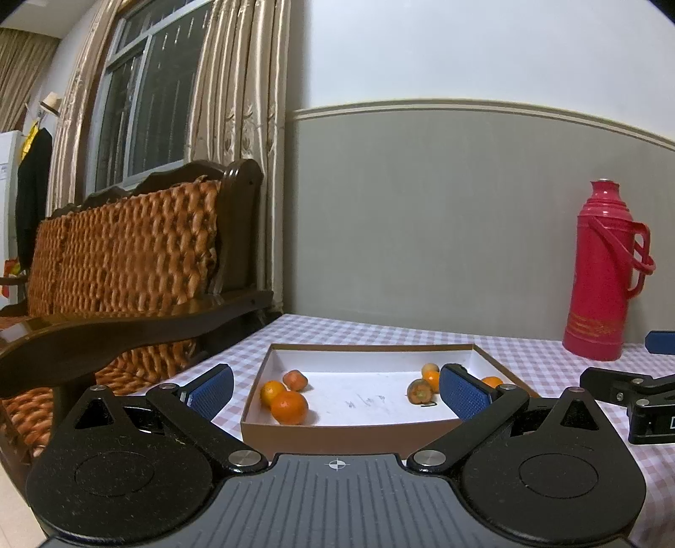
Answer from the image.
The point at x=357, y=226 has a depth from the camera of 768 mm.
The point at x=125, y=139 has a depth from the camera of 1140 mm.
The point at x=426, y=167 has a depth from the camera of 688 mm.
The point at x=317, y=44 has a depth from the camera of 737 mm.
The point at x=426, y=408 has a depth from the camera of 371 mm.
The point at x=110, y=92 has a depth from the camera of 1271 mm.
